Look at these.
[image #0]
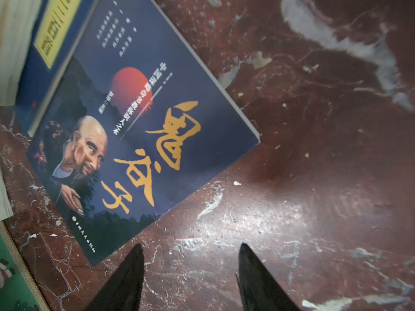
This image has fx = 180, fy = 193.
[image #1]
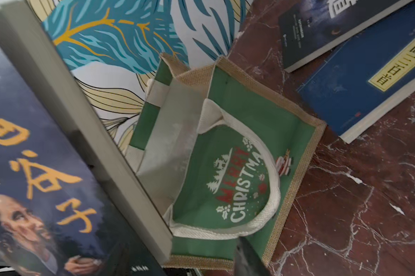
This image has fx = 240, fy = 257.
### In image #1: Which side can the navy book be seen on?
right

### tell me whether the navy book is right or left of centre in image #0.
left

